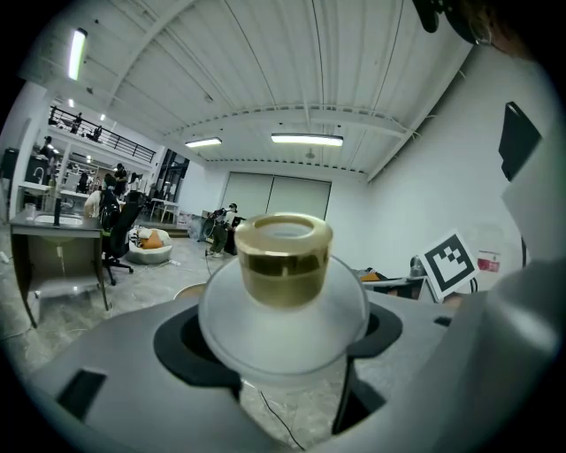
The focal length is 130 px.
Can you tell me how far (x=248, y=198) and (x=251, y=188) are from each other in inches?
14.07

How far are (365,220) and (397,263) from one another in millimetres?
1618

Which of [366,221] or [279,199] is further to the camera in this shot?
[279,199]

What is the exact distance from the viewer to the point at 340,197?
3.34 meters

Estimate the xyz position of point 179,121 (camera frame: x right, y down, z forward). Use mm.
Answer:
(-2240, -2221, 2053)

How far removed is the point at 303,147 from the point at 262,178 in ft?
5.93

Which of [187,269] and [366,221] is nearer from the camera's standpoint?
[187,269]

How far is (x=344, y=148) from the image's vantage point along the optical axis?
2369mm

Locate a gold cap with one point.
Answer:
(284,257)

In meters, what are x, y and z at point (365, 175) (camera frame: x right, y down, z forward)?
(2.276, -1.291, 3.167)

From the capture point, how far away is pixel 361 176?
319.8 cm

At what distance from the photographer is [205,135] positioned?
8.720 ft

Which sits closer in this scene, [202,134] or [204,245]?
[202,134]

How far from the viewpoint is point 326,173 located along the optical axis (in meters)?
3.43

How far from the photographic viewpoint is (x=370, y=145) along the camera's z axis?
2007 millimetres

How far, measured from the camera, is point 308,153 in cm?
235.5

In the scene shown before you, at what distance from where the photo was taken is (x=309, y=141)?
1.92 meters

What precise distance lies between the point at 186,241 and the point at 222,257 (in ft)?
4.40
